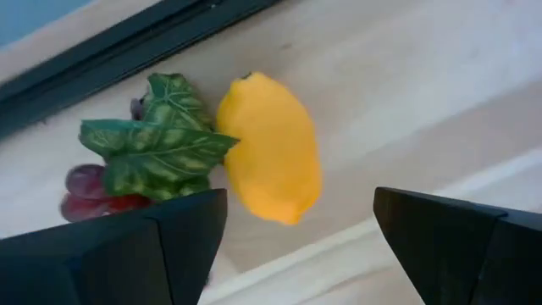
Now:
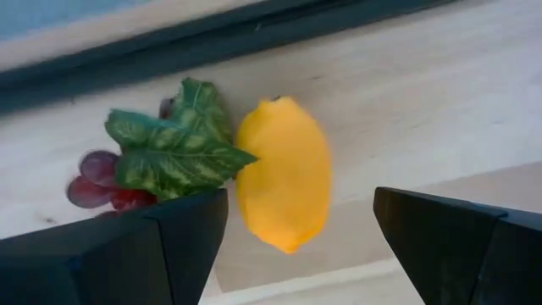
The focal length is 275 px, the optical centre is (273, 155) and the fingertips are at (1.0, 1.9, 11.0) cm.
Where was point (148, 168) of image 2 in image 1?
[134, 172]
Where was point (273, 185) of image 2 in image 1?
[262, 163]
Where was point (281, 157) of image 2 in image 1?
[262, 133]
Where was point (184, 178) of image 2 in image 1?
[171, 174]
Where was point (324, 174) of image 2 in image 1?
[310, 141]
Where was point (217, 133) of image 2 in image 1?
[195, 123]
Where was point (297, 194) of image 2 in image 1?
[287, 166]
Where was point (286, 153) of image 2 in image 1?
[268, 128]
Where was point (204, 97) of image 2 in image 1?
[175, 89]
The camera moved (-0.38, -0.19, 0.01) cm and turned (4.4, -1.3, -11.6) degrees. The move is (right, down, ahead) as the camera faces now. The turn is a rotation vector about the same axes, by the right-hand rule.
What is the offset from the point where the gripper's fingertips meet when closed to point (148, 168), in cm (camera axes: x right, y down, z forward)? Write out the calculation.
In image 1: (134, 172)
Lens distortion: small
With the camera's turn undone = (134, 172) rotated by (-4.4, 1.3, 11.6) degrees = (139, 165)
Parallax in x = 139 - 148 = -9 px, too small to triangulate
Estimated depth ≈ 10.5 cm
Right of the camera = (x - centre x) · depth / focal length = (148 - 273) · 10.5 / 275 = -4.8 cm
Down from the camera = (y - centre y) · depth / focal length = (168 - 155) · 10.5 / 275 = 0.5 cm
From the fingertips = (right, down, depth) - fingertips = (-4.8, 0.5, 10.5) - (1.0, 1.9, 11.0) = (-5.8, -1.4, -0.5) cm
Between the fingers? no
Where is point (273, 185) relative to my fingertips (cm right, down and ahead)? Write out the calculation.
In image 1: (262, 163)
Lens distortion: small
With the camera's turn undone = (262, 163) rotated by (-4.4, 1.3, 11.6) degrees = (265, 182)
Parallax in x = 265 - 273 = -8 px, too small to triangulate
Estimated depth ≈ 12.1 cm
Right of the camera = (x - centre x) · depth / focal length = (273 - 273) · 12.1 / 275 = 0.0 cm
Down from the camera = (y - centre y) · depth / focal length = (185 - 155) · 12.1 / 275 = 1.3 cm
From the fingertips = (right, down, depth) - fingertips = (0.0, 1.3, 12.1) - (1.0, 1.9, 11.0) = (-1.0, -0.6, 1.1) cm
Between the fingers? maybe
